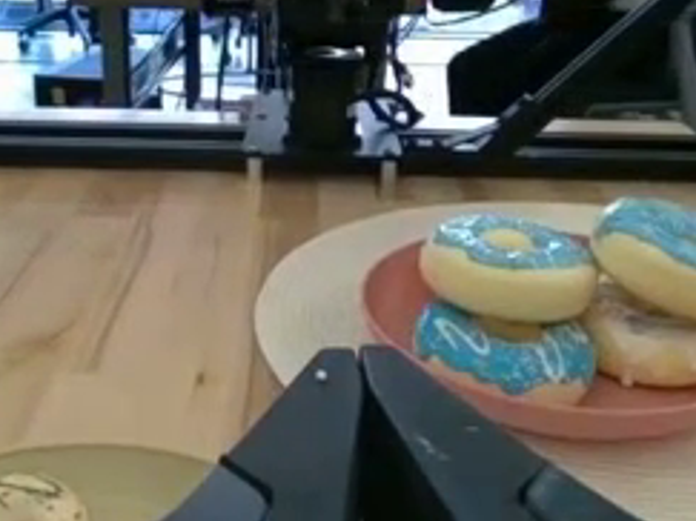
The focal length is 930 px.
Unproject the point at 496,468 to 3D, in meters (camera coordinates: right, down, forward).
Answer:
(0.012, 0.017, 0.076)

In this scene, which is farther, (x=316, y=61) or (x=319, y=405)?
(x=316, y=61)

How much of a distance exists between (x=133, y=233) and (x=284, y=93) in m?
0.205

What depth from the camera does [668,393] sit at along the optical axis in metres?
0.446

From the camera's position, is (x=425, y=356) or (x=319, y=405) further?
(x=425, y=356)

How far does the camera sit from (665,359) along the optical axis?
440 millimetres

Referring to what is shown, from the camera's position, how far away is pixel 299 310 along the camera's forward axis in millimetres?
524

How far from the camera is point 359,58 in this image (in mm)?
726

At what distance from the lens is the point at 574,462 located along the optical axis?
1.325 feet

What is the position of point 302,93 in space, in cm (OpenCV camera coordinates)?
(-3.8, -13.5, 74.1)

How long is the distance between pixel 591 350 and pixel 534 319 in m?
0.032

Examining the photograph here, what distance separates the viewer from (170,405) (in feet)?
1.426

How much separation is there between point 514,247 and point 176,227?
274mm

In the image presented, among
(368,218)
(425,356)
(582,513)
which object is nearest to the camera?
(582,513)

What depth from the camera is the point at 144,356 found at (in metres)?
0.473

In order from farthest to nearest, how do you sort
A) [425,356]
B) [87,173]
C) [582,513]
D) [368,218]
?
[87,173]
[368,218]
[425,356]
[582,513]

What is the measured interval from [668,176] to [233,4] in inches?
15.65

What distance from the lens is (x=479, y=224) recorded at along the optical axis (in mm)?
472

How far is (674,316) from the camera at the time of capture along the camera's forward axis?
1.469 ft

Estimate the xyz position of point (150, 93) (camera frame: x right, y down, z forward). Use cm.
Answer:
(-57.3, -48.3, 262.9)

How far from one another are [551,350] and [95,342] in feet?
0.764

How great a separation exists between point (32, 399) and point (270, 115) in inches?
16.42

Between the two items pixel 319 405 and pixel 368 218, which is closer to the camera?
pixel 319 405
